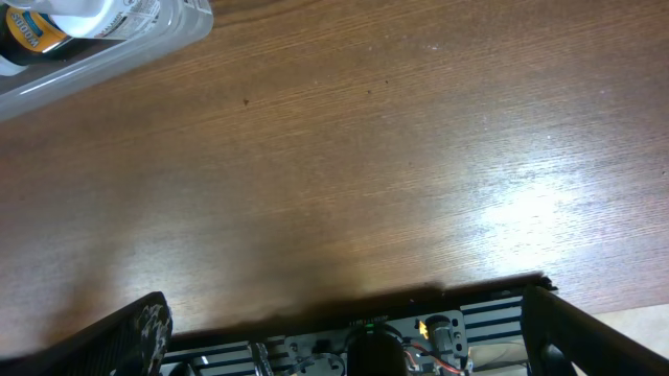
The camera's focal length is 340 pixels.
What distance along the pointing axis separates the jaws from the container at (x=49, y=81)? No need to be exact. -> about 0.19 m
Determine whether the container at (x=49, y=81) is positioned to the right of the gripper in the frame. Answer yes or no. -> no
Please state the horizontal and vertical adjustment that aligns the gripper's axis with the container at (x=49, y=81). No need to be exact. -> left: 0.22 m and up: 0.04 m
